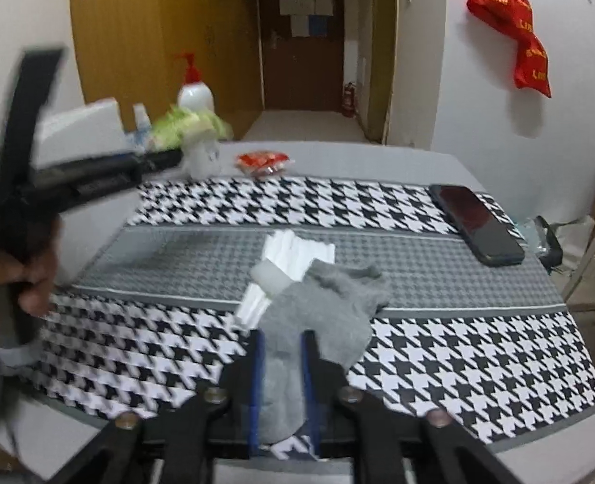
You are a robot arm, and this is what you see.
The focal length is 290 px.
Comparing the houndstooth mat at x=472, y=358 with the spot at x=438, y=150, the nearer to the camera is the houndstooth mat at x=472, y=358.
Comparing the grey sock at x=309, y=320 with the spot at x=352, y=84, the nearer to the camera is the grey sock at x=309, y=320.
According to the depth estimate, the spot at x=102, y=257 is 29.3 centimetres from the camera.
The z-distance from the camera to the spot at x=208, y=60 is 166.9 centimetres.
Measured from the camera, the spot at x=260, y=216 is 34.9 centimetres away.
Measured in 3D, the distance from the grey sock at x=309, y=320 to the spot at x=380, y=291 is 7.4 centimetres.
